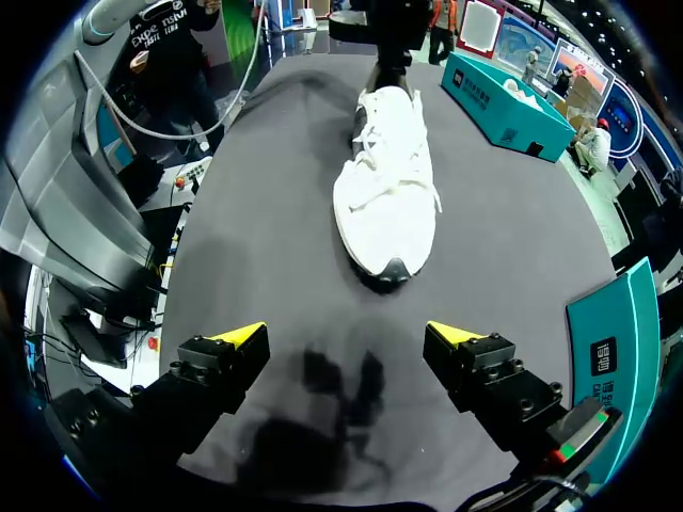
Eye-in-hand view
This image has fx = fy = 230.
**What is the depth value of the point at (x=406, y=392)?
(1) 19.6 cm
(2) 37.8 cm**
1

**camera distance: the point at (x=443, y=170) less than the point at (x=367, y=111)?
(1) Yes
(2) No**
2

**I need the actual distance from the point at (x=406, y=392) to the point at (x=522, y=204), not the on-screen one.
(1) 38.8 cm
(2) 56.3 cm
(3) 81.8 cm**
1

